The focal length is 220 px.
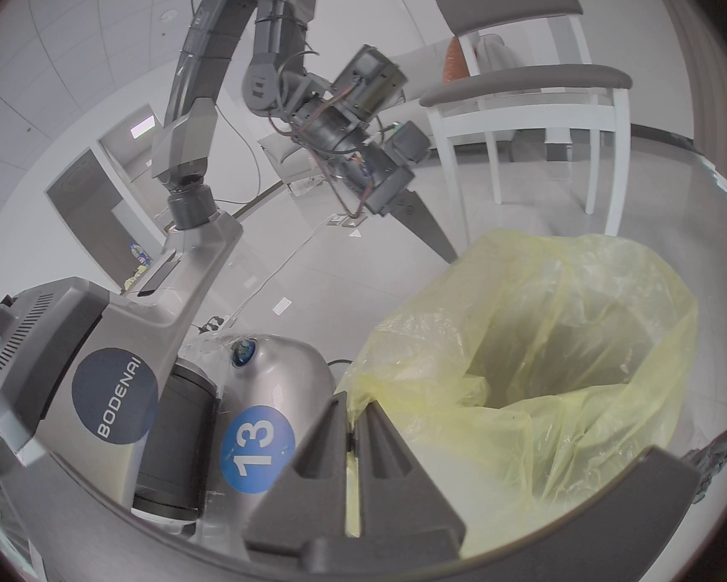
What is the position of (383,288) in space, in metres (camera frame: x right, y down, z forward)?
(0.063, -0.008, 0.670)

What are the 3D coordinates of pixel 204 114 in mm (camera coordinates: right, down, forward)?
(-237, -267, 218)

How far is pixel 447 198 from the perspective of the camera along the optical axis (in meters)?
0.924

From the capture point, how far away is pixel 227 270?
1461 millimetres

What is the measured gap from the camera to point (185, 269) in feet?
0.805

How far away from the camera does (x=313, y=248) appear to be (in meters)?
1.095

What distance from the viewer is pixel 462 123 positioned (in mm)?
325

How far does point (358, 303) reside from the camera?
26.31 inches

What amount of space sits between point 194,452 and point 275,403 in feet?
0.395

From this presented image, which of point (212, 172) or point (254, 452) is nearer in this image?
point (254, 452)

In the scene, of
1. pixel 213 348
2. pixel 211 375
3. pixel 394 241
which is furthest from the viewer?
pixel 394 241

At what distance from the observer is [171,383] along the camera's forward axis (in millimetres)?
185

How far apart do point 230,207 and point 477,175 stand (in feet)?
12.130

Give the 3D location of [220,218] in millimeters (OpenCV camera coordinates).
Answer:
(-258, -130, 335)

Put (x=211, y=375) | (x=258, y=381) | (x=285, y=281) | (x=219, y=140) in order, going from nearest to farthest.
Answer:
(x=258, y=381) → (x=211, y=375) → (x=285, y=281) → (x=219, y=140)

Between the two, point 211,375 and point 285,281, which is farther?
point 285,281

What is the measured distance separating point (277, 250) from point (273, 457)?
4.145ft

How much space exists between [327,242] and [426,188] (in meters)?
0.599

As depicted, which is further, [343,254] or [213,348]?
[343,254]

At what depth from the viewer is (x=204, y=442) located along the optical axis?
0.193 meters

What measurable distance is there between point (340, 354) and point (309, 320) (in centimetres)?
20.1

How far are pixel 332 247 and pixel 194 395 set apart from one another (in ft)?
2.845

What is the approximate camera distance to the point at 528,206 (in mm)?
658
